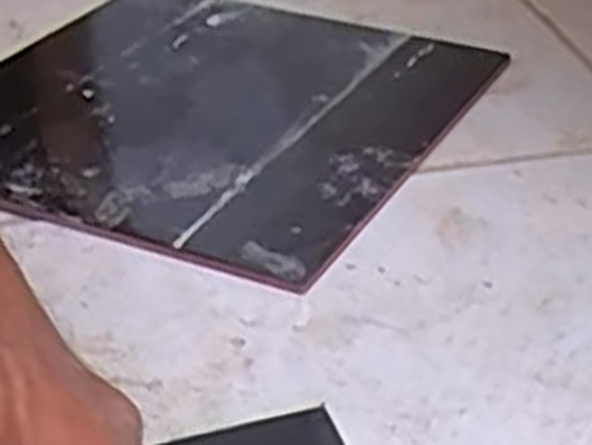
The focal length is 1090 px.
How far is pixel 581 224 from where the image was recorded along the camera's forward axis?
0.57m

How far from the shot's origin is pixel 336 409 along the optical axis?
446 mm

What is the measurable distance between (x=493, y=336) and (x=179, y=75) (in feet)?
1.01

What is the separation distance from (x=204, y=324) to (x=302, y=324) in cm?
4.5

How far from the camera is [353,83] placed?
0.70 m

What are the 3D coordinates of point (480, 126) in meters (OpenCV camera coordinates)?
(0.113, -0.058, 0.668)

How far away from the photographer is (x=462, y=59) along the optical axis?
2.422 ft

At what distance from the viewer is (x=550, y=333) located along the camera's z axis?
493 millimetres

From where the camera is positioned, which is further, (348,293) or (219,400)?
(348,293)

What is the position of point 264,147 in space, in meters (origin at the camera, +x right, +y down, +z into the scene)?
(-0.017, -0.042, 0.634)

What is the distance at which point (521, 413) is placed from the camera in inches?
17.68

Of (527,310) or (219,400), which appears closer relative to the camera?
(219,400)

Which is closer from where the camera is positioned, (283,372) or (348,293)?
(283,372)

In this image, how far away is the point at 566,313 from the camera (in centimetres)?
50.6

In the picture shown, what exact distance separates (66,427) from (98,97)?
0.43 m

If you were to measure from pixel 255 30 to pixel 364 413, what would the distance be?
401 mm

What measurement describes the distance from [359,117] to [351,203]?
9.7 cm

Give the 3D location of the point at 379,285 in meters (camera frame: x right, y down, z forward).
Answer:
(0.041, 0.031, 0.529)

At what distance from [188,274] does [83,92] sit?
21.5 cm

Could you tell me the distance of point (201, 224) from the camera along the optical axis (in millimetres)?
568

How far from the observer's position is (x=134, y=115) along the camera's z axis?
67.0 centimetres
